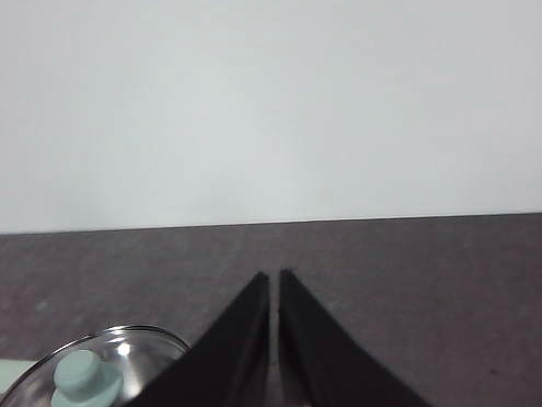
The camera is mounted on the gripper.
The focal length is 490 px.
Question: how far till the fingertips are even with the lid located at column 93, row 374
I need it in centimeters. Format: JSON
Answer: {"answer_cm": 15}

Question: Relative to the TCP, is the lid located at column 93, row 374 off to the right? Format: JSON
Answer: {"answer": false}

